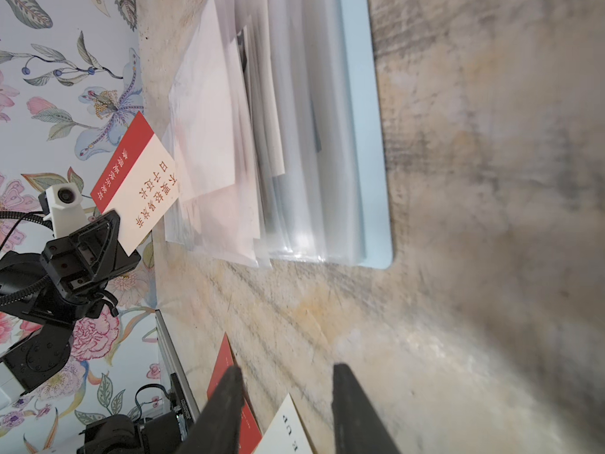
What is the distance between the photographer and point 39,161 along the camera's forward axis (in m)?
0.56

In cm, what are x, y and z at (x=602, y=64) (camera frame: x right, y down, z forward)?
(6.6, -3.4, 6.9)

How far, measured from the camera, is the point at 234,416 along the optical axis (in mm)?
81

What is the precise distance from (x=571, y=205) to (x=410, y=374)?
7.6cm

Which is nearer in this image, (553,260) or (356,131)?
(553,260)

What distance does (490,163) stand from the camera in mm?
89

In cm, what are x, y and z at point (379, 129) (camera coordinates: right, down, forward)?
(2.9, -3.6, 11.7)

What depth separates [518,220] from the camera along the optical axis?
3.36 inches

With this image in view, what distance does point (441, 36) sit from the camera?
0.314 feet

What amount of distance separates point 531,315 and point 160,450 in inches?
22.14

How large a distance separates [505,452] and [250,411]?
8.54 inches

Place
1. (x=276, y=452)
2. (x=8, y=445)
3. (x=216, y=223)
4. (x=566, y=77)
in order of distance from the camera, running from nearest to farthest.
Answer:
1. (x=566, y=77)
2. (x=216, y=223)
3. (x=276, y=452)
4. (x=8, y=445)

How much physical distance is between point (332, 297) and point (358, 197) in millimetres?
53

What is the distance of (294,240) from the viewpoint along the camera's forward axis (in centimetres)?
14.3

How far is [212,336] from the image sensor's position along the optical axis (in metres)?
0.34

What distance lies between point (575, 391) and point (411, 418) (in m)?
0.06

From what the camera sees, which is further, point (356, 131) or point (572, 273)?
point (356, 131)

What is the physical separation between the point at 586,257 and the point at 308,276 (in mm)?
116

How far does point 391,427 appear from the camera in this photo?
13.1 centimetres

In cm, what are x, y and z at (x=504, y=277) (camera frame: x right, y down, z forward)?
(5.8, 1.3, 9.0)

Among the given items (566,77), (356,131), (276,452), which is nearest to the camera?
(566,77)

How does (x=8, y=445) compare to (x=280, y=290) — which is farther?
(x=8, y=445)

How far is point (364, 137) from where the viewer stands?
12.2cm
